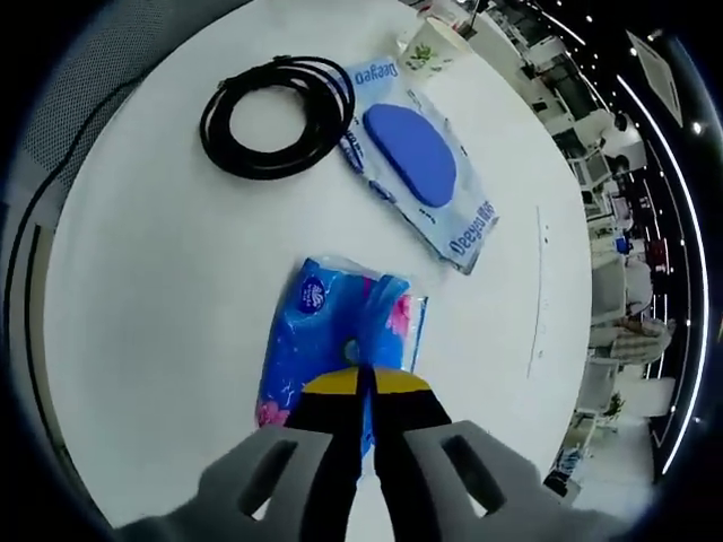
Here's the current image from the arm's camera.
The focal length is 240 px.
* **the surface at (x=232, y=243) z-depth (cm):** 13
* **depth of the surface at (x=571, y=290) (cm):** 41
* **distance from camera to the surface at (x=232, y=385) (cm):** 12
* **farthest of the surface at (x=251, y=235) and the surface at (x=375, y=110):** surface at (x=375, y=110)
* **nearer to lens (the surface at (x=236, y=352) / the surface at (x=296, y=192)):** surface at (x=236, y=352)
* **the surface at (x=251, y=235) ↔ the surface at (x=375, y=110) distance (cm):** 15
